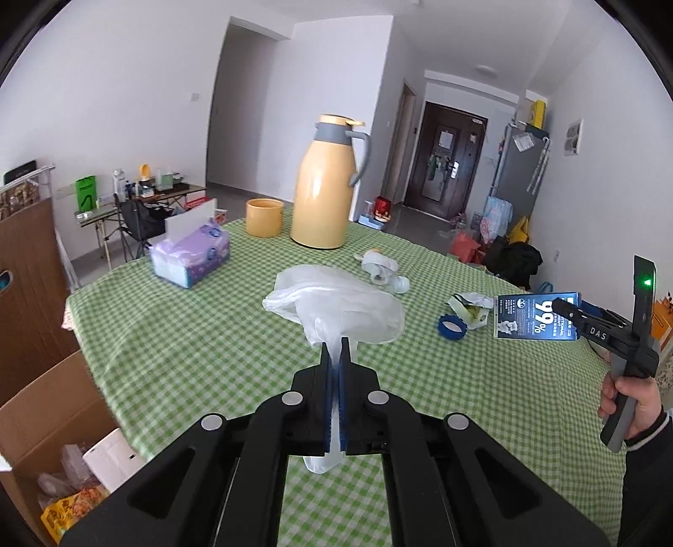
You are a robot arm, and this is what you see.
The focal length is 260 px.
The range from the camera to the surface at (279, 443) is 0.059 m.
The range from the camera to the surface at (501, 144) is 2.312 m.
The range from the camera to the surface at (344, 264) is 0.558 m.
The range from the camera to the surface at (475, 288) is 0.586 m.
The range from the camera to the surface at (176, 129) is 1.828 m.
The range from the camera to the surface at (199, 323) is 0.336 m.
